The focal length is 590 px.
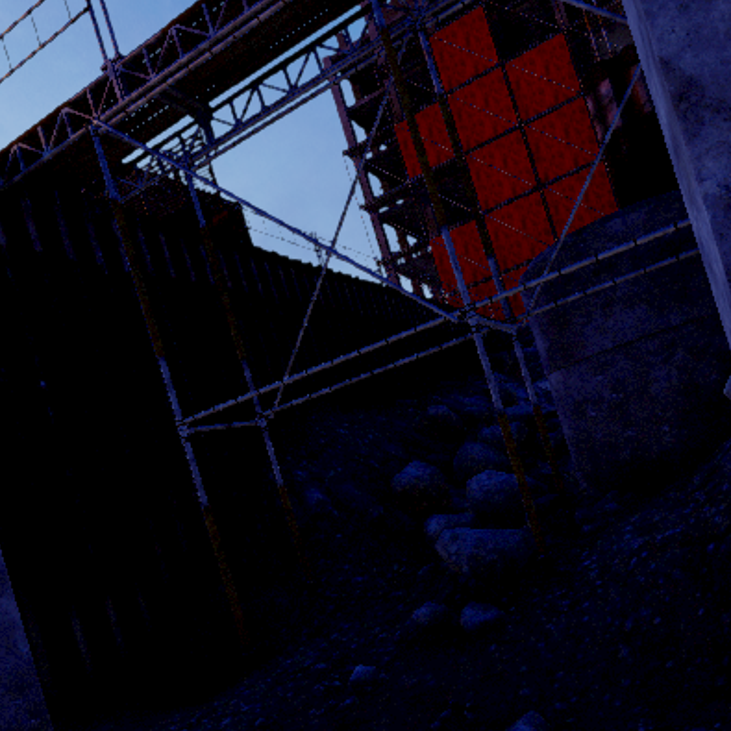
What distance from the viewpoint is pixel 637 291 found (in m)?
7.03

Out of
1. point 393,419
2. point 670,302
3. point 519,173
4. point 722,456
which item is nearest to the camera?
point 722,456

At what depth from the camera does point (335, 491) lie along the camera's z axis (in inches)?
442

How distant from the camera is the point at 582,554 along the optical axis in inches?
223

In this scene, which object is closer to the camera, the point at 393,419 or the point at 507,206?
the point at 393,419

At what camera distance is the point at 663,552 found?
431cm

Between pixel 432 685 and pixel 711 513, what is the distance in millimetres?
2674

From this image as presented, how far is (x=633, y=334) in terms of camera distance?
23.1 feet

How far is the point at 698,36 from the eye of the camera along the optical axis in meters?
1.60

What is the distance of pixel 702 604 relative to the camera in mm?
3578

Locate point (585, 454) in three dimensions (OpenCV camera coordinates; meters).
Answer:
(3.09, 1.25, 7.85)

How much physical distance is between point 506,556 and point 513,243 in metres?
33.6

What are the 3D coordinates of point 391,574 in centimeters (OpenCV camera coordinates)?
(41, 318, 868)

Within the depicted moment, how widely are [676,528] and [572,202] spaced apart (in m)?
34.6

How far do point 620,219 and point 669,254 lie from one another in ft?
2.39

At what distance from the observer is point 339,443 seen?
12.9 meters

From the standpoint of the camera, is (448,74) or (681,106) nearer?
(681,106)

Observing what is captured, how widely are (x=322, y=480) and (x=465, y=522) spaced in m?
3.77

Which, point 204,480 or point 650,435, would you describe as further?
point 204,480

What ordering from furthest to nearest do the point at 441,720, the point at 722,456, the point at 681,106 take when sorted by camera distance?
1. the point at 722,456
2. the point at 441,720
3. the point at 681,106

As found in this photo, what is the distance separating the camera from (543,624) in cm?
462

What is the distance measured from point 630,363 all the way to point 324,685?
16.7ft

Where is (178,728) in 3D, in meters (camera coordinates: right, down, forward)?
(-1.85, 3.64, 5.85)
